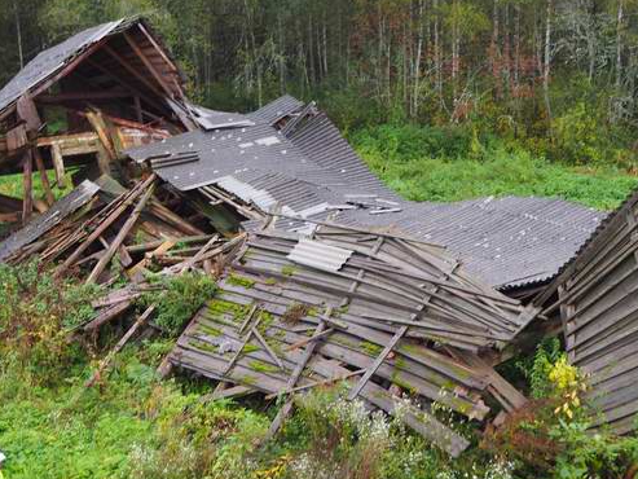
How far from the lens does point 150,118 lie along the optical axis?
16.4m

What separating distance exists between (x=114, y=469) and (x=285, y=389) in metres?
2.04

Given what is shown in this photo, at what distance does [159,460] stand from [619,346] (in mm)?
4770

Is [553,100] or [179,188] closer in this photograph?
[179,188]

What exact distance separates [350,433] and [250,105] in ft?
69.5

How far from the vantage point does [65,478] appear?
6.92 m

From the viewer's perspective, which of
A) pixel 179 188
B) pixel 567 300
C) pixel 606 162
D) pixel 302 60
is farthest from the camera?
pixel 302 60

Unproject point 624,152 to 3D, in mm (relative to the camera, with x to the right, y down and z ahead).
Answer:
(9179, -2625, 19068)

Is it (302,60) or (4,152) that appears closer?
(4,152)

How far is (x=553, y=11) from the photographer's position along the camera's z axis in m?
21.6

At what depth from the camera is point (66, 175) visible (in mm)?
16831

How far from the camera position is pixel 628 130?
2014cm

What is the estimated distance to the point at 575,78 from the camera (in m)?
21.3

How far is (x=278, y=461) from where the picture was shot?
6.77 meters

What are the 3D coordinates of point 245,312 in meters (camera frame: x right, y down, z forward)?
(-1.01, 1.01, 9.21)

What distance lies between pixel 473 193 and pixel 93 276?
30.5 ft

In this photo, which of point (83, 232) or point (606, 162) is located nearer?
point (83, 232)

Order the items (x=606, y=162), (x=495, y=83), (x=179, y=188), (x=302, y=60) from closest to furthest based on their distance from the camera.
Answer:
(x=179, y=188)
(x=606, y=162)
(x=495, y=83)
(x=302, y=60)

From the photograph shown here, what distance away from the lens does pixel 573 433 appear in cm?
573

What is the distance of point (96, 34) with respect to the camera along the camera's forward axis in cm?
1416

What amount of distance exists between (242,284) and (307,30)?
2099cm

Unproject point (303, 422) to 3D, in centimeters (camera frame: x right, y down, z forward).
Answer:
(-17, 206, 742)

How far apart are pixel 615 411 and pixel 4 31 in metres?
33.0
